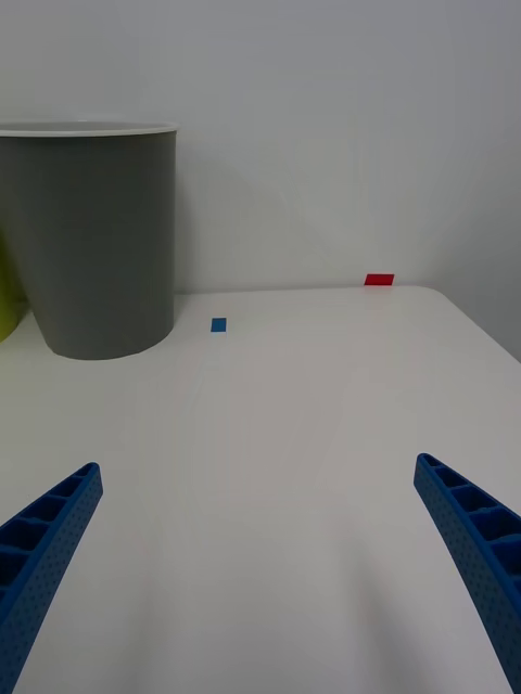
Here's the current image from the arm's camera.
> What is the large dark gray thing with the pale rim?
It is a bin, like a small wastebasket.
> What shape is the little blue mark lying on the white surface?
The little blue mark is roughly square.
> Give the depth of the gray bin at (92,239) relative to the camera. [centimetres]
42
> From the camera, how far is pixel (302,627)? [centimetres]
24
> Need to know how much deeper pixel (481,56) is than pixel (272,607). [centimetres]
24
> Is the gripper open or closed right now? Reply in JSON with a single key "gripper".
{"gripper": "open"}
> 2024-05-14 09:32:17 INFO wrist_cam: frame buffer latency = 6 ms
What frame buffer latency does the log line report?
The log line reports a frame buffer latency of 6 ms.
